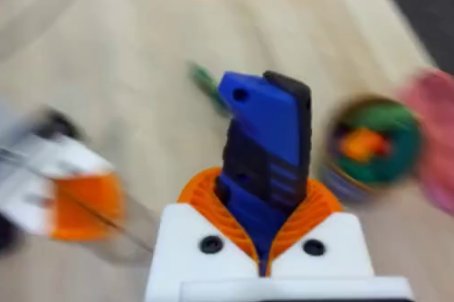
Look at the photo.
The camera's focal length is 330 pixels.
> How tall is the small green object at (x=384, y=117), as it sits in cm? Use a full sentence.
In this pose, the height of the small green object at (x=384, y=117) is 11.2 cm.
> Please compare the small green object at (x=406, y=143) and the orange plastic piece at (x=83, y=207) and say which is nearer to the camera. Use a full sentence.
Measured from the camera, the closer of the small green object at (x=406, y=143) and the orange plastic piece at (x=83, y=207) is the orange plastic piece.
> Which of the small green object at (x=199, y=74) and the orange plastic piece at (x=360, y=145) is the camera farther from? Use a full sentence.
Of the two, the small green object at (x=199, y=74) and the orange plastic piece at (x=360, y=145), the farther is the small green object.
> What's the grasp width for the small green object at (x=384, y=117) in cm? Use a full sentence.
The physical width of the small green object at (x=384, y=117) comes out to 3.9 cm.
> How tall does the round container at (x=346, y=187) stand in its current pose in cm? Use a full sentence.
The round container at (x=346, y=187) rises 10.3 cm from the table.
